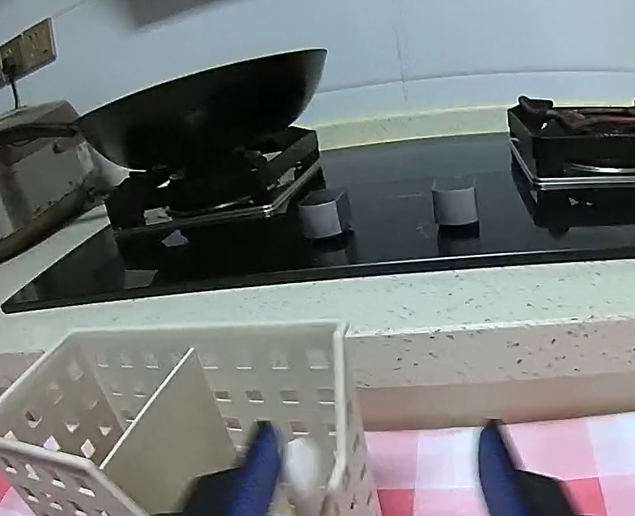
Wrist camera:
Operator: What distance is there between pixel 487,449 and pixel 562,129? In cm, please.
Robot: It comes to 41 centimeters.
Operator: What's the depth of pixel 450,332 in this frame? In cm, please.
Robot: I'd say 26 centimeters.
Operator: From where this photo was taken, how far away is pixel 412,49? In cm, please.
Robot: 75 centimeters from the camera.
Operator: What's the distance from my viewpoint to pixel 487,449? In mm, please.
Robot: It's about 105 millimeters away.
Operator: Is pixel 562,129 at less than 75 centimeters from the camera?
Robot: yes
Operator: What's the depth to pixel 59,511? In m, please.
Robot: Roughly 0.17 meters.
